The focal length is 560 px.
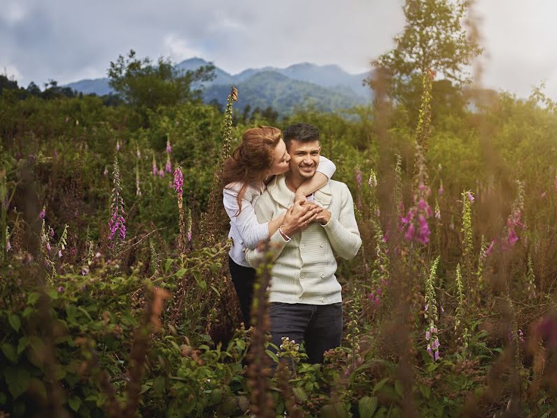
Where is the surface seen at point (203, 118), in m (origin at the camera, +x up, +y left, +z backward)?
(1.68, 1.38, -10.30)

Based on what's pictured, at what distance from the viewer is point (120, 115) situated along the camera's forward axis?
16.3 meters

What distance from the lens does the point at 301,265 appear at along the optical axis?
2.94m

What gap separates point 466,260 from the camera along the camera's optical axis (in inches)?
116

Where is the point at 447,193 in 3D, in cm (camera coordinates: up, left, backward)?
(20, -220, -719)

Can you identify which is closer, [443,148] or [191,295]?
[191,295]

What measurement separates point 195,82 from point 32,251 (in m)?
25.9

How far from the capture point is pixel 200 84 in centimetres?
2779

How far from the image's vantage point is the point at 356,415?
88.8 inches

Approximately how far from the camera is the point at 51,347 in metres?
1.38

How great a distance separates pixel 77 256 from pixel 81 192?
1999 mm

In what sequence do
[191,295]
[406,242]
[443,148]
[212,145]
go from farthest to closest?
[443,148]
[212,145]
[191,295]
[406,242]

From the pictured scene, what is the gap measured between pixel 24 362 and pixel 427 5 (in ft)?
84.7

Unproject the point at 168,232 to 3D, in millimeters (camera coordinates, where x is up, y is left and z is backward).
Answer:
(-272, 1276, -6515)

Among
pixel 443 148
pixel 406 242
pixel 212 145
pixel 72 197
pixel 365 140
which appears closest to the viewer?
pixel 406 242

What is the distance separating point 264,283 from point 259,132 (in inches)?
71.7

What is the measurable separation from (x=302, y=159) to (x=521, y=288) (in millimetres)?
2430

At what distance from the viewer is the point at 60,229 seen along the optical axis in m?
6.13

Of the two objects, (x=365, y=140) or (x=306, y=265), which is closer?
(x=306, y=265)

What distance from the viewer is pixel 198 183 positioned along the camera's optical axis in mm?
7153

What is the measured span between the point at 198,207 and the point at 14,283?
4.85 metres

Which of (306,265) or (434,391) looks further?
(306,265)

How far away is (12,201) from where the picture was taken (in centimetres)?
615
